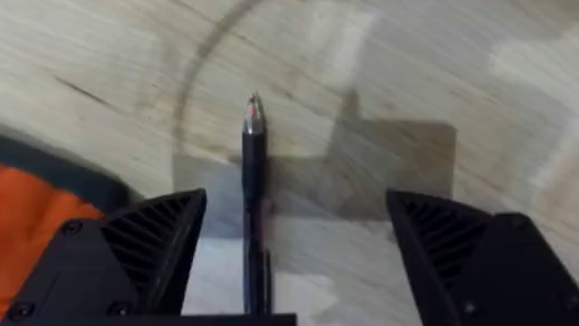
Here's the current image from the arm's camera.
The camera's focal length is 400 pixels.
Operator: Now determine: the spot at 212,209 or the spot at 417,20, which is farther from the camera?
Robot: spot at 212,209
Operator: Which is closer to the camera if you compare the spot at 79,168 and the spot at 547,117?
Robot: spot at 547,117
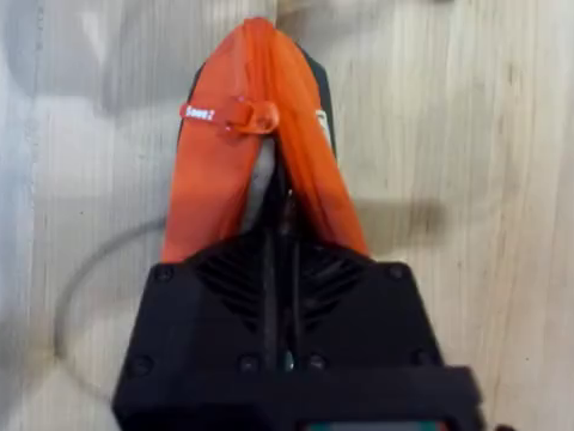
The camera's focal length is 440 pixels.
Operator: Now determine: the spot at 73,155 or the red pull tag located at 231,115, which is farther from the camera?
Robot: spot at 73,155
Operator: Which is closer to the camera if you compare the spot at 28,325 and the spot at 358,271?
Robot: spot at 358,271
